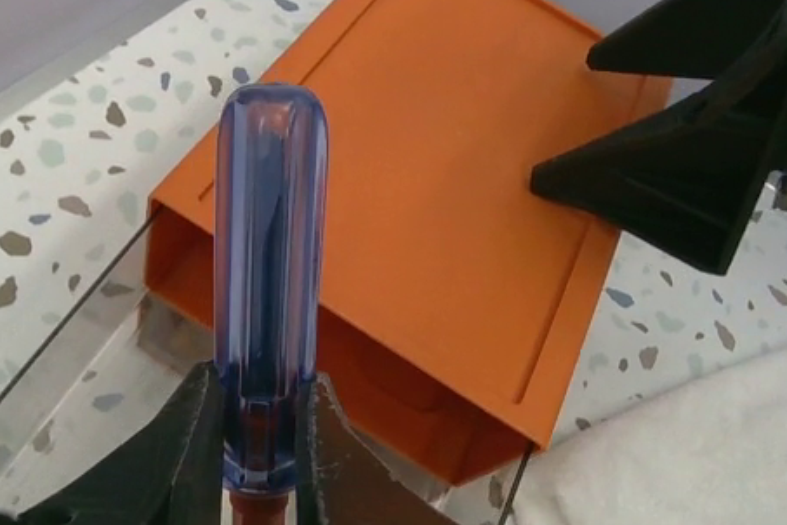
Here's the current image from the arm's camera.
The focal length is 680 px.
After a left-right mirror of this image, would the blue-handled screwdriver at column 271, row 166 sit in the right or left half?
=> right
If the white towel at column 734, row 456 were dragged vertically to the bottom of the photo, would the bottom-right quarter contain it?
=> yes
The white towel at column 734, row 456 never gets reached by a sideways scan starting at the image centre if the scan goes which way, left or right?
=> left
